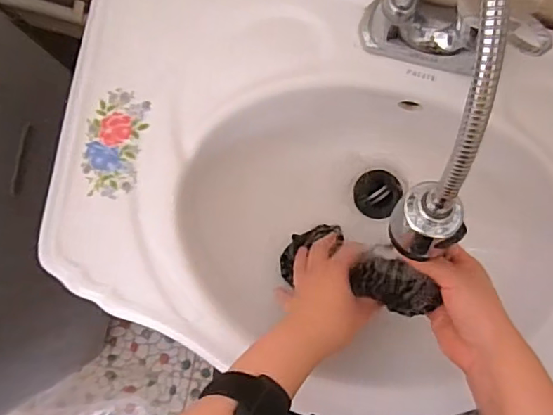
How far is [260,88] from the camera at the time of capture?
51.4cm

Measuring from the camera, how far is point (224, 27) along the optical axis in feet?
1.641

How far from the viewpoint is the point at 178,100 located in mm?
511

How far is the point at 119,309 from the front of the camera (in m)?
0.505

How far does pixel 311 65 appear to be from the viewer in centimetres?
51.0

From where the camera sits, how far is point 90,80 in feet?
1.670

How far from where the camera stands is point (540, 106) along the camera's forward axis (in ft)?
1.639

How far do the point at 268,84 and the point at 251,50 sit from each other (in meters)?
0.034

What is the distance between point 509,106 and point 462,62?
3.17 inches

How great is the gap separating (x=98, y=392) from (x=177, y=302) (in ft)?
2.630

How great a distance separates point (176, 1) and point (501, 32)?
332 millimetres

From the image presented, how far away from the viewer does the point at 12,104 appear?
2.096ft

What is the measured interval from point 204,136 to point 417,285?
9.53 inches

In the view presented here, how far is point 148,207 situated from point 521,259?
373 millimetres

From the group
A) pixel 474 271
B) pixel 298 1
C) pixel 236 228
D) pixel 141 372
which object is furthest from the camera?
pixel 141 372

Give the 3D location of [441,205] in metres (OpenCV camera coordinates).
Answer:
(0.110, -0.001, 0.335)

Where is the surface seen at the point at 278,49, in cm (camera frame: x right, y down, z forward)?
(0.5, -14.8, 50.6)

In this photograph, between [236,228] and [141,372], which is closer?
[236,228]

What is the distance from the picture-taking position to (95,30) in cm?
50.8

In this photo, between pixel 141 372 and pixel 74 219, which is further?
pixel 141 372

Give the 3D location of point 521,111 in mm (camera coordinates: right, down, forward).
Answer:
(252, -99, 504)

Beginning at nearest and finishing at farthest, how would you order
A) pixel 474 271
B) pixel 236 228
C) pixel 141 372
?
pixel 474 271, pixel 236 228, pixel 141 372
